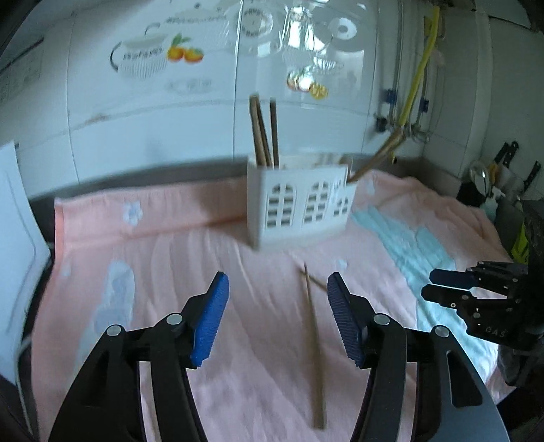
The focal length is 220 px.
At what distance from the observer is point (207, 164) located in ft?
1.23

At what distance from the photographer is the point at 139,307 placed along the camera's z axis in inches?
9.21

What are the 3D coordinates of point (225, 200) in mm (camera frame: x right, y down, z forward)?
(-84, -37, 392)

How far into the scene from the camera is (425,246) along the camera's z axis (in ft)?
1.26

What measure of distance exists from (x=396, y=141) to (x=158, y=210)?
1.394 feet

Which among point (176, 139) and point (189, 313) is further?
point (176, 139)

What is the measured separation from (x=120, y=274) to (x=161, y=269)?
75 millimetres

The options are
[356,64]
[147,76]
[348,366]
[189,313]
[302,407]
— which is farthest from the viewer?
[356,64]

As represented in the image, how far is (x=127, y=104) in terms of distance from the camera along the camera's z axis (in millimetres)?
272

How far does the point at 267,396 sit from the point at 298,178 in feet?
0.89

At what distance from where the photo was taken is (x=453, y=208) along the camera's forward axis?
1.479 feet

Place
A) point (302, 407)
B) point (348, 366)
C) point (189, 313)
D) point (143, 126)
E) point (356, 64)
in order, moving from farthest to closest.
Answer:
1. point (356, 64)
2. point (143, 126)
3. point (348, 366)
4. point (302, 407)
5. point (189, 313)

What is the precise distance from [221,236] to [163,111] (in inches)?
9.69

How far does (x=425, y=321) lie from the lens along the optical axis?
0.23 meters

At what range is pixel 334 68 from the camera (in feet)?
1.21

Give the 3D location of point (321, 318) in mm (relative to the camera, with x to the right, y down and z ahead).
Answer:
(62, 122, 249)

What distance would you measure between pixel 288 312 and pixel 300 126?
355mm

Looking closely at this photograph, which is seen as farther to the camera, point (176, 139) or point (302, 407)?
point (176, 139)

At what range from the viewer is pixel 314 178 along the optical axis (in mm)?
306

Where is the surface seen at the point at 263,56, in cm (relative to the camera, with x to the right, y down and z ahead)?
(-1.7, -30.1, 31.4)

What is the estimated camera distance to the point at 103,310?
0.21 metres

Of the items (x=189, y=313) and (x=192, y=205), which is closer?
(x=189, y=313)

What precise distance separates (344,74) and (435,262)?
0.44 metres
